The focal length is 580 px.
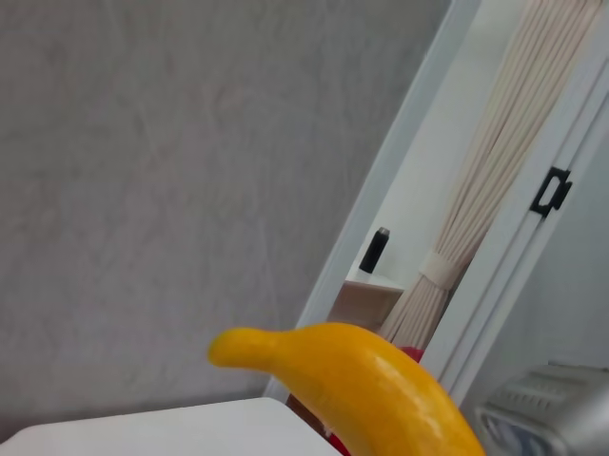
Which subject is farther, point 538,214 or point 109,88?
point 538,214

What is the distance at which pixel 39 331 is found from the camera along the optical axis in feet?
1.660

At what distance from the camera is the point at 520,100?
1570mm

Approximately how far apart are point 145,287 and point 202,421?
0.615 feet

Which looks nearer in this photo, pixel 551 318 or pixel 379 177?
pixel 379 177

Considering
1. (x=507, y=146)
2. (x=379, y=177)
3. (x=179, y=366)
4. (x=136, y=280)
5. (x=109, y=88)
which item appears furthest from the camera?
(x=507, y=146)

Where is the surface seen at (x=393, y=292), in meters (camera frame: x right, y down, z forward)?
(0.318, 0.206, 1.934)

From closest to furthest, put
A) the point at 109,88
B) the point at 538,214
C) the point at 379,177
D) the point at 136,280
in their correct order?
the point at 109,88 < the point at 136,280 < the point at 379,177 < the point at 538,214

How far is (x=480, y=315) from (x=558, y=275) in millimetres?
203

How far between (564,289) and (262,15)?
1.126 m

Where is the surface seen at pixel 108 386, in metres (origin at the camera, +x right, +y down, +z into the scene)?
(-0.193, 0.158, 0.593)

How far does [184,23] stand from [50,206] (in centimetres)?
18.3

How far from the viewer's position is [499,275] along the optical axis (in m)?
1.397

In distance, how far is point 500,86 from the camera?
162.4 cm

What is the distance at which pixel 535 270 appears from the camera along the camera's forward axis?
137.5 cm

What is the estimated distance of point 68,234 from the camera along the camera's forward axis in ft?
1.594

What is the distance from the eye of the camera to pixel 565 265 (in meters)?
1.366

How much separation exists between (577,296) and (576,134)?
15.09 inches

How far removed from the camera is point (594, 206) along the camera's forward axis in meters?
1.332

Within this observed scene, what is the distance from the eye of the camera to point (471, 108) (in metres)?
1.855

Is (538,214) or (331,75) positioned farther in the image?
(538,214)

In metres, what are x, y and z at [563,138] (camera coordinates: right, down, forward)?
(0.587, -0.205, 1.294)

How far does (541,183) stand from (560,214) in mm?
80
